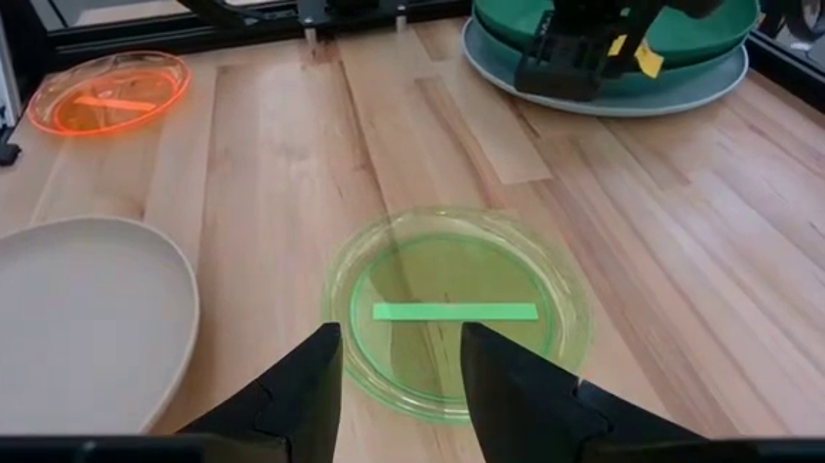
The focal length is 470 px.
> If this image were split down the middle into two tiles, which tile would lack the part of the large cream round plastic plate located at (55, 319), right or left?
Right
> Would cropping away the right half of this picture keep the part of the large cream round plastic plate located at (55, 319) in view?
Yes
